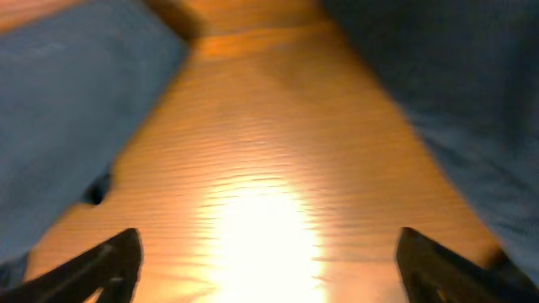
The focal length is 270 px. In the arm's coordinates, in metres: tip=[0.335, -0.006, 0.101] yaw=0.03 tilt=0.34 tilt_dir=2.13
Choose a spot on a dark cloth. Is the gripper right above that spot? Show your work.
Dark cloth: at (450, 50)
Spot straight below the gripper: (294, 177)
Offset right in the picture ≈ 0.094 m
Offset up in the picture ≈ 0.085 m
Picture right, in the arm's axes = (cos(yaw), sin(yaw)) = (cos(0.03), sin(0.03)) = (1.000, 0.030)
Picture up, in the arm's axes = (-sin(yaw), cos(yaw)) = (-0.030, 1.000)
Move = offset right * picture right + offset up * picture up = 0.094 * (1.000, 0.030) + 0.085 * (-0.030, 1.000) = (0.091, 0.088) m
Target = tip + move = (0.335, -0.006) + (0.091, 0.088) = (0.426, 0.082) m
Length of the move = sqrt(0.091^2 + 0.088^2) = 0.127 m
Lined up (within 0.02 m)? 0.127 >= 0.02, so no
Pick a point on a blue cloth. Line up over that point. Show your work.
Blue cloth: at (90, 61)
Spot straight below the gripper: (294, 177)
Offset right in the picture ≈ -0.166 m
Offset up in the picture ≈ 0.088 m
Picture right, in the arm's axes = (cos(yaw), sin(yaw)) = (cos(0.03), sin(0.03)) = (1.000, 0.030)
Picture up, in the arm's axes = (-sin(yaw), cos(yaw)) = (-0.030, 1.000)
Move = offset right * picture right + offset up * picture up = -0.166 * (1.000, 0.030) + 0.088 * (-0.030, 1.000) = (-0.169, 0.083) m
Target = tip + move = (0.335, -0.006) + (-0.169, 0.083) = (0.166, 0.077) m
Length of the move = sqrt((-0.169)^2 + 0.083^2) = 0.188 m
Lined up already (within 0.02 m)? 0.188 >= 0.02, so no
